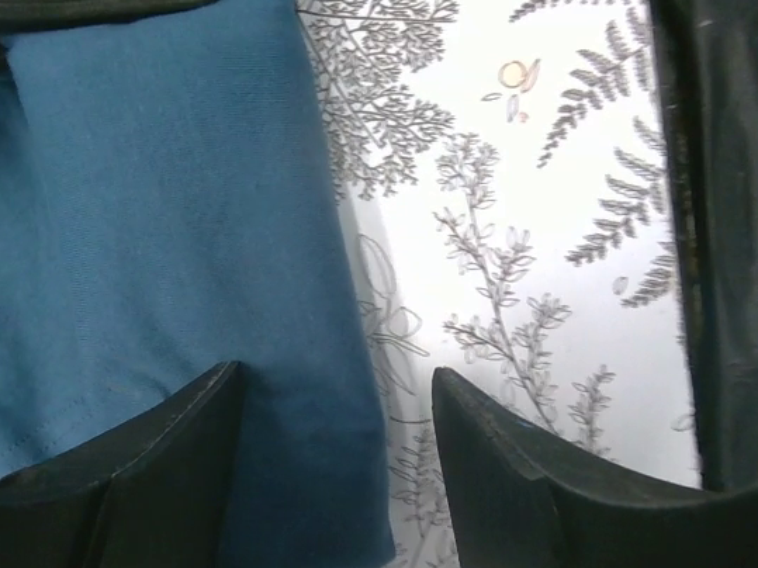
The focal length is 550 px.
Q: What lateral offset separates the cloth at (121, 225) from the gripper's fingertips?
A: 58 mm to the left
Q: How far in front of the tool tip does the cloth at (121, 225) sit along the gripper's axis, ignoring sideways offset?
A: approximately 32 mm
